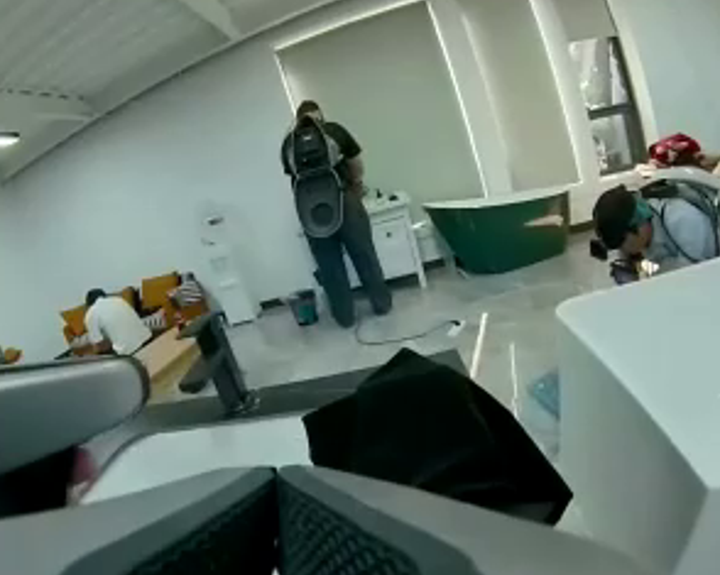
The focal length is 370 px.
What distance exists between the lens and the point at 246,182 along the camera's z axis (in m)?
3.59

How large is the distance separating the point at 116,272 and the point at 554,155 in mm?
5069

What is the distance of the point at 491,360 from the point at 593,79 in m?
3.40

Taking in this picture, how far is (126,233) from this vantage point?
3.71 metres

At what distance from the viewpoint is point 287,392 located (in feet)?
2.14

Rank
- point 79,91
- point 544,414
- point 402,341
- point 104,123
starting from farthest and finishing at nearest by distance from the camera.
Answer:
point 104,123, point 79,91, point 402,341, point 544,414

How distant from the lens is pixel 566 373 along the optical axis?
106.6cm

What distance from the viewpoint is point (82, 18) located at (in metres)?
1.85

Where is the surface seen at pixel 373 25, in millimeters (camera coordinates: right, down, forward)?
(228, -2558, 3221)

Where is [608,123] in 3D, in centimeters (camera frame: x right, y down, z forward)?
(272.1, -170.9, 355.7)

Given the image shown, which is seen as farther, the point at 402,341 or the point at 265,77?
the point at 265,77

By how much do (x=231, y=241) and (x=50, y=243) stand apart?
2600 millimetres

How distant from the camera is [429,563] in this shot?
70 millimetres

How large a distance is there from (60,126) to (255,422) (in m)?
4.75

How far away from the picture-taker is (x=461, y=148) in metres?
3.58

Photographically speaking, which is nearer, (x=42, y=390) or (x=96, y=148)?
(x=42, y=390)

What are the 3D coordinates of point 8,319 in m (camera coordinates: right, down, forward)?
(-4.473, 0.430, 3.406)

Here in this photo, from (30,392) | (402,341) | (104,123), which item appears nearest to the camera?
(30,392)

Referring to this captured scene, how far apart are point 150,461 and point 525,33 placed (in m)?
4.37

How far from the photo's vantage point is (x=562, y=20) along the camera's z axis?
10.345ft

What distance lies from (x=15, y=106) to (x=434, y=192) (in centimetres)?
414.6

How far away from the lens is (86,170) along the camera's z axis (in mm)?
3476

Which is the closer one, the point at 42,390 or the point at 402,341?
the point at 42,390
